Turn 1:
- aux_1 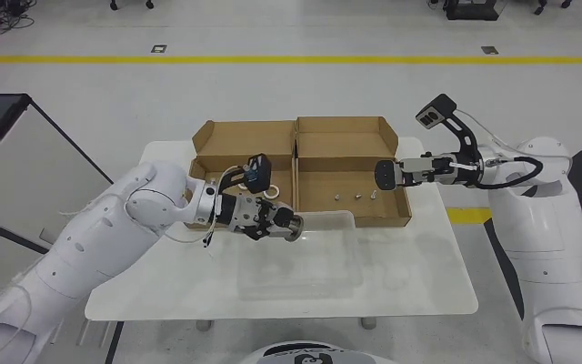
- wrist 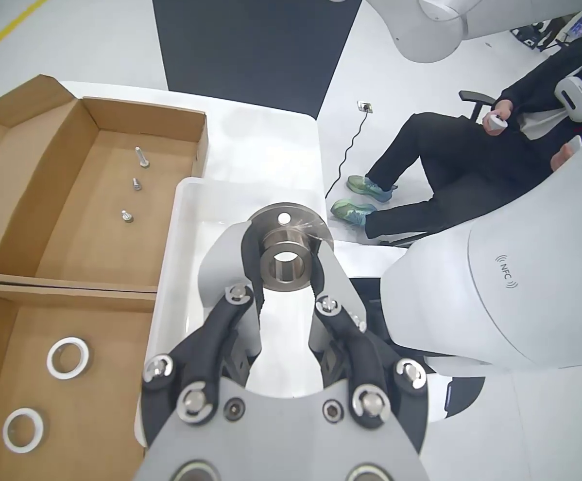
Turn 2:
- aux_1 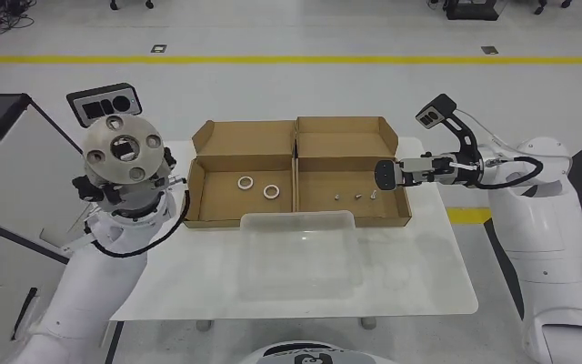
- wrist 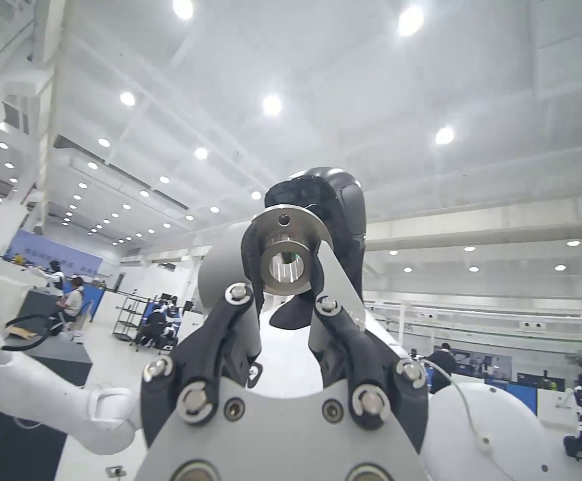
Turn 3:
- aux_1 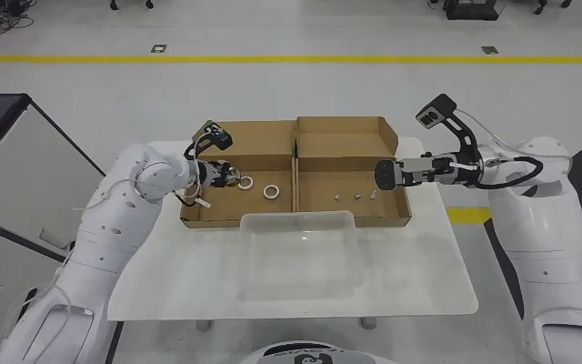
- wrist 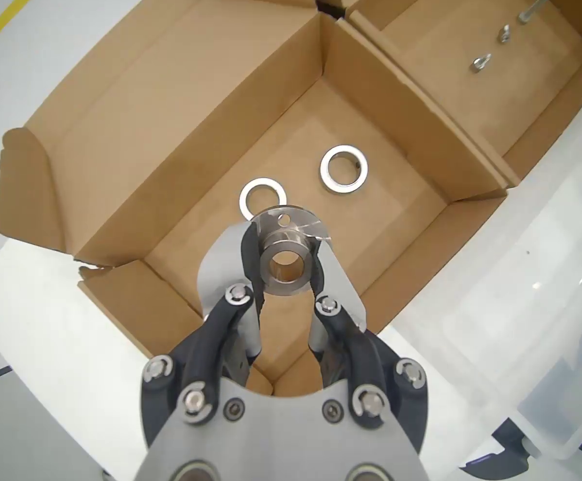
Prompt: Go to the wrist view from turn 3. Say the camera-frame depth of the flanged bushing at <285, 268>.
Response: Estimated at 142 millimetres.

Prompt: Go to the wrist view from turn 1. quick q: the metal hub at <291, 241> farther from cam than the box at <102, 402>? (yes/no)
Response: no

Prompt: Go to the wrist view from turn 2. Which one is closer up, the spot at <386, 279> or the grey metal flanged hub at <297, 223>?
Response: The grey metal flanged hub at <297, 223> is the nearer one.

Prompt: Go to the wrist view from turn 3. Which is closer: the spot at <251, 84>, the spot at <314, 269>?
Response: The spot at <314, 269> is nearer.

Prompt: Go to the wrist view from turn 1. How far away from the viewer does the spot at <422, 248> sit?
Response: Around 365 millimetres.

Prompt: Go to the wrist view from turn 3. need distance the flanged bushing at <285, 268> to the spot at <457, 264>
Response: It comes to 224 millimetres.

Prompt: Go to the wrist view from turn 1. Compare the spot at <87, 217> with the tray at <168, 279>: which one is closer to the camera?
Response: The tray at <168, 279> is closer.

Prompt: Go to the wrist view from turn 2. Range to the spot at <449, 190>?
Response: 5150 millimetres.

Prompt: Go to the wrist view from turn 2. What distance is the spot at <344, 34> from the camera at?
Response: 3282 millimetres.

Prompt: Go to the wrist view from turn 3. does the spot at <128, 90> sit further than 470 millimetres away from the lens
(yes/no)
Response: no

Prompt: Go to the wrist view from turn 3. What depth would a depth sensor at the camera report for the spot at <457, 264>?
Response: 260 millimetres from the camera.

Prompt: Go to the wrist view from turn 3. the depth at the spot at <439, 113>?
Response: Its depth is about 195 millimetres.

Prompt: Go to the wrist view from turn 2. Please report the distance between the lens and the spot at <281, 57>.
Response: Approximately 3681 millimetres.

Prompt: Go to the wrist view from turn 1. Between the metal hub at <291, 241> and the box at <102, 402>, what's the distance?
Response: Roughly 328 millimetres in a straight line.

